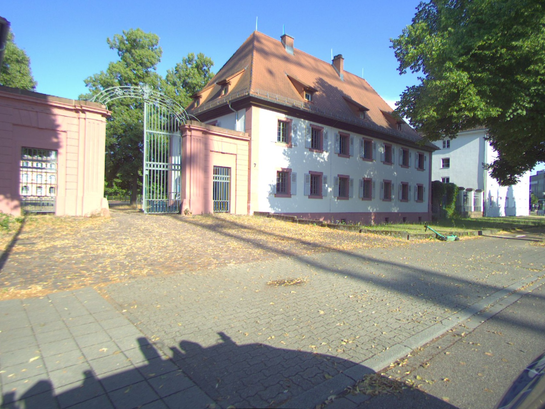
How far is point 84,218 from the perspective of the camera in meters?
12.8

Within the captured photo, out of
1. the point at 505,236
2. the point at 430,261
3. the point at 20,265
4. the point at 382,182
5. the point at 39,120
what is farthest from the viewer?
the point at 382,182

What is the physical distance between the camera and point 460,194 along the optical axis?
131ft

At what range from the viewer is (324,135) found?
75.1 ft

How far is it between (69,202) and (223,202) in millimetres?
9211

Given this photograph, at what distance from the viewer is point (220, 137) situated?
17.7m

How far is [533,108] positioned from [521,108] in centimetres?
78

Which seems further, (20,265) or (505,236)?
(505,236)

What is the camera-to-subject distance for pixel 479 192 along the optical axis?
4487 centimetres

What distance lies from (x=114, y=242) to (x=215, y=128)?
1019 centimetres

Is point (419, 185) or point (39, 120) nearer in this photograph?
point (39, 120)

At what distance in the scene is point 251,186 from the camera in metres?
18.8

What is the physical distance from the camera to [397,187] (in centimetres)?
2967

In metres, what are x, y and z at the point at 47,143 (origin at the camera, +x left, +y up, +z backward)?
(8.55, 2.23, -12.62)

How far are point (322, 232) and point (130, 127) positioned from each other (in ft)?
77.9

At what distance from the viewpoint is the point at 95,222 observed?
39.1 ft

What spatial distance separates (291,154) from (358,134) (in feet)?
24.8

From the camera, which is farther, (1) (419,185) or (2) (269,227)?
(1) (419,185)

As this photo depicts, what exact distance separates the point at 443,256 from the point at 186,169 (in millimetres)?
11723

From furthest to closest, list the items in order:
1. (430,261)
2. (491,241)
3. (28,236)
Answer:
(491,241) > (28,236) > (430,261)

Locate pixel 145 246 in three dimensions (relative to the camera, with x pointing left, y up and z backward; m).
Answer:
(3.12, -1.00, -8.24)

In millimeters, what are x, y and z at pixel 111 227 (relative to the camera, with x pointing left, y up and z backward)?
(5204, -725, -10820)

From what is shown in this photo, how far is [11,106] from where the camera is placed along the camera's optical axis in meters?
11.8
